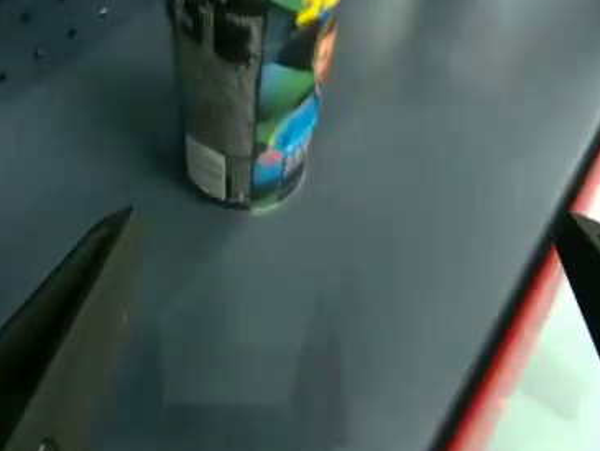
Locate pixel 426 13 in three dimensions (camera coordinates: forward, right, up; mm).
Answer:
(399, 93, 153)

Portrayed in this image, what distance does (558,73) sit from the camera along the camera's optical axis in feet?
1.239

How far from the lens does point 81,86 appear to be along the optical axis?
32.4 centimetres

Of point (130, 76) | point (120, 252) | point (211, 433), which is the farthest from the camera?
point (130, 76)

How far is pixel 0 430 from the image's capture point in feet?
0.231

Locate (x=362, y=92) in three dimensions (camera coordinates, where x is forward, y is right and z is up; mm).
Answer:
(346, 40, 83)

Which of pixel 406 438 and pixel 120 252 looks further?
pixel 406 438

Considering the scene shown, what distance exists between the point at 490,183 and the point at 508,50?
0.419ft

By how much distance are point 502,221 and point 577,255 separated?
19.2 centimetres

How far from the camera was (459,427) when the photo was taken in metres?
0.237

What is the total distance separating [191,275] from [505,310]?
159mm

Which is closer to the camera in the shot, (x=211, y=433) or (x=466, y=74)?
(x=211, y=433)

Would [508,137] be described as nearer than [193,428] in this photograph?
No

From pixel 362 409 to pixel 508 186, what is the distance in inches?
6.36

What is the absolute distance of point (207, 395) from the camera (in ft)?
0.772

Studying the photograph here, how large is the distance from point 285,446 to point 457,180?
0.179 meters

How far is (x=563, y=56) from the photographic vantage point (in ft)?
1.276

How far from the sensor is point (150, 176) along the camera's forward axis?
29.5cm

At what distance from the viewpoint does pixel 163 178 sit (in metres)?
0.295

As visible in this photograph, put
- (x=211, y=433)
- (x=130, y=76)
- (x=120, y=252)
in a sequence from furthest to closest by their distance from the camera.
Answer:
(x=130, y=76) → (x=211, y=433) → (x=120, y=252)

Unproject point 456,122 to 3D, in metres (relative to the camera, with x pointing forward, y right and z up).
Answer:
(0.340, 0.099, 0.064)

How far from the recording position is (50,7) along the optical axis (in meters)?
0.307

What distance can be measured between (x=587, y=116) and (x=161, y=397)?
1.037ft
